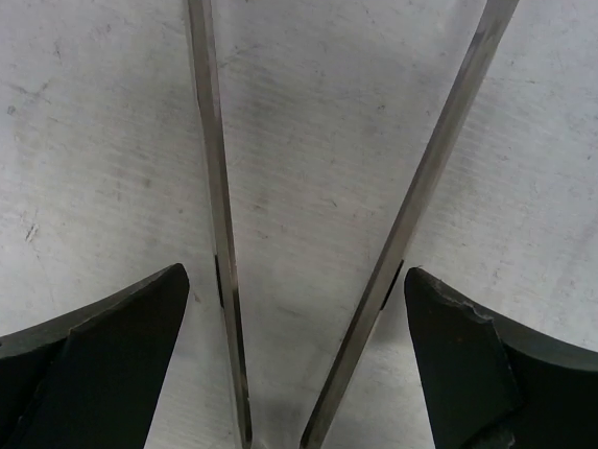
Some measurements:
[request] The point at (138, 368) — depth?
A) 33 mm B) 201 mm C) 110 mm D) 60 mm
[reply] C)
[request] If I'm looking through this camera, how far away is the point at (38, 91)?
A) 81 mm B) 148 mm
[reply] B)
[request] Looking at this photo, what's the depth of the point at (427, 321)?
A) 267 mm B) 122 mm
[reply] B)
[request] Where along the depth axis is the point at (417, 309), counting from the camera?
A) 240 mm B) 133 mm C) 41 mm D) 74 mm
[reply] B)
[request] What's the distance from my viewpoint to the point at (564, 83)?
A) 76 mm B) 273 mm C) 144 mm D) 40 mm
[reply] C)
